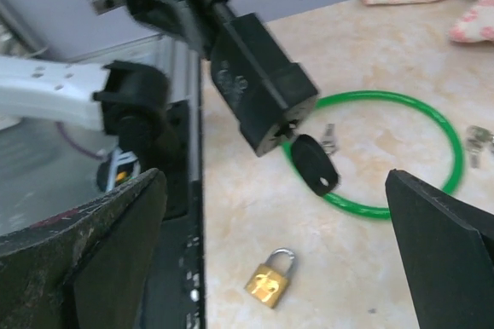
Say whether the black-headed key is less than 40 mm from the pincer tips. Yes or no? Yes
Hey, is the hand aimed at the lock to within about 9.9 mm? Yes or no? No
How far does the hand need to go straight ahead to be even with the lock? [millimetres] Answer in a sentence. In the gripper's forward direction, the gap from the tips to the lock measures 26 mm.
